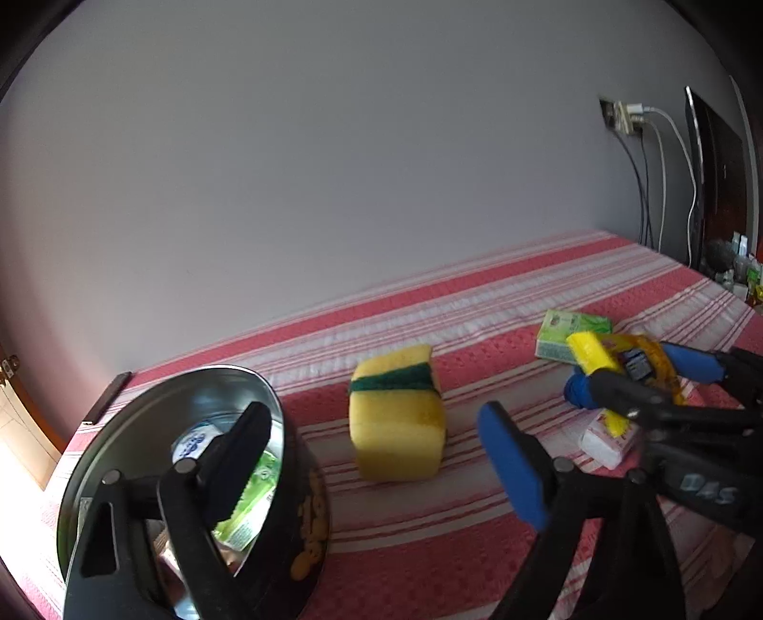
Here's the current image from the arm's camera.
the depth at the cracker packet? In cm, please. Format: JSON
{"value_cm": 10.7}
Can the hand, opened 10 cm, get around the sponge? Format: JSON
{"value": true}
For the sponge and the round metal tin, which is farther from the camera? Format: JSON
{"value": "round metal tin"}
